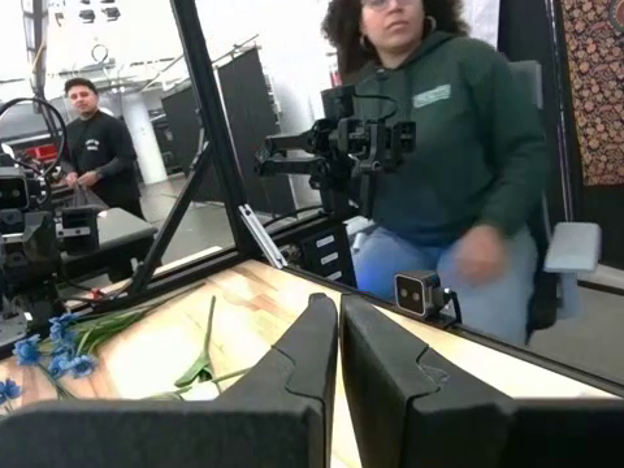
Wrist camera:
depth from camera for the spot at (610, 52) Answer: 134.6 centimeters
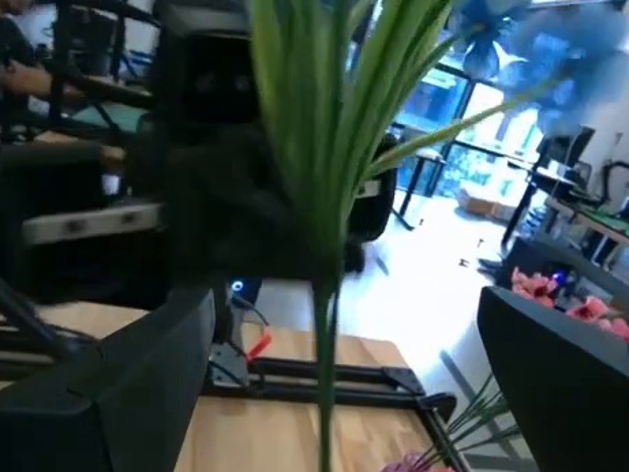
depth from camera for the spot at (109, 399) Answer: 6.2 centimeters
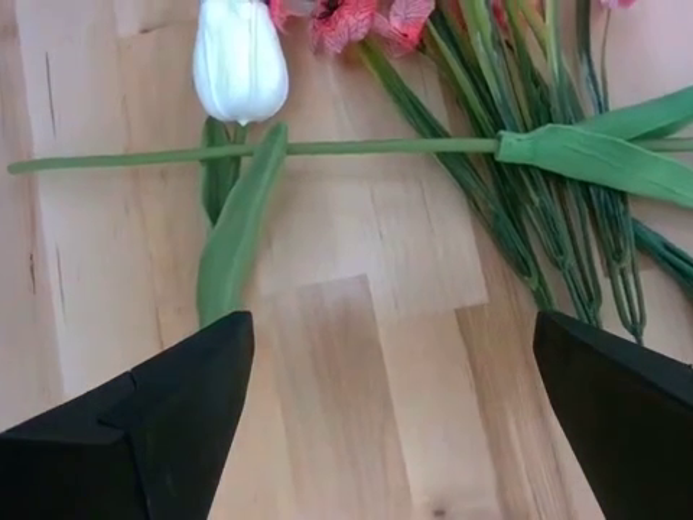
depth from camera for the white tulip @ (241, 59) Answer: 17.4 centimeters
